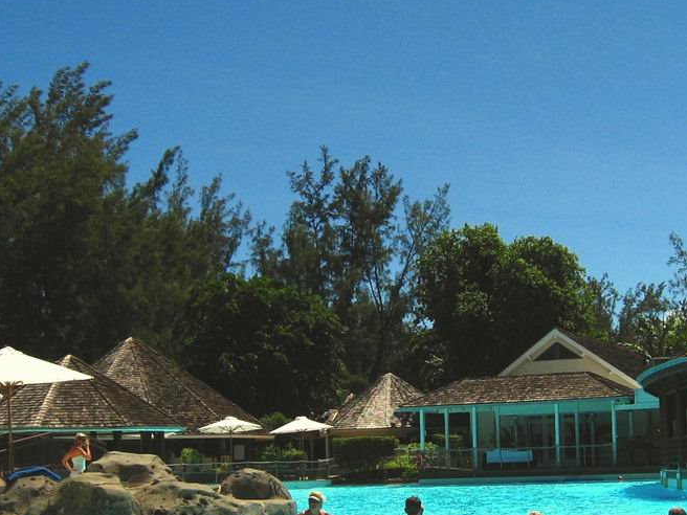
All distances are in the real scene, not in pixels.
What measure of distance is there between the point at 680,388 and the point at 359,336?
113 ft

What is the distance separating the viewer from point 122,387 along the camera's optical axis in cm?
3217

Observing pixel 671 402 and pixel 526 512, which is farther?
pixel 671 402

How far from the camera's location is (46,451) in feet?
84.5

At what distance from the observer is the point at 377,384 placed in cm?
4478

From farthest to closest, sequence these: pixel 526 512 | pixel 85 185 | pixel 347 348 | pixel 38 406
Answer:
pixel 347 348 > pixel 85 185 > pixel 38 406 > pixel 526 512

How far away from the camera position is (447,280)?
172ft

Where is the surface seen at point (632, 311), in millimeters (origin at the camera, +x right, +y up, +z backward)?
(18295, -3423, -71607)

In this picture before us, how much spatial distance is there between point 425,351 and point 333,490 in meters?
21.0

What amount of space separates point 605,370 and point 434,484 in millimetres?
11244

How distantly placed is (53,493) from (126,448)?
62.8ft

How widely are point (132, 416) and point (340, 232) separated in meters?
31.8

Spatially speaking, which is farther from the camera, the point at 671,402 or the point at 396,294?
the point at 396,294

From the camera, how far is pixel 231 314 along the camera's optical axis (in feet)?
153

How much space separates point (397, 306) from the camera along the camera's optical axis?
199 ft

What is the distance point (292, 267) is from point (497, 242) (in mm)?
12741

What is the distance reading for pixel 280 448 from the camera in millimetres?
41530

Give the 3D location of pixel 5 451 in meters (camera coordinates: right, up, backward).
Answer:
(-6.28, -3.62, -21.43)

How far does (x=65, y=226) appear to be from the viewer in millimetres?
46949

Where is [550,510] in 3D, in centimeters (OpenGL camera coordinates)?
(415, -507, -2270)

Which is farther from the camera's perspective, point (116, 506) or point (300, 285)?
point (300, 285)

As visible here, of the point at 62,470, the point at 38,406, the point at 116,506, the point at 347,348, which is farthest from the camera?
the point at 347,348

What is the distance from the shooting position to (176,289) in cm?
5161
